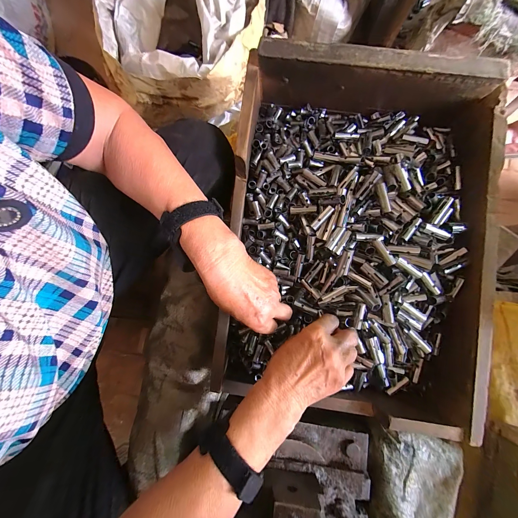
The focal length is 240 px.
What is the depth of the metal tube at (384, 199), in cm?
30.0
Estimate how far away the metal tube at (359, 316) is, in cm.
31.7
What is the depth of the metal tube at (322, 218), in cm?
32.0
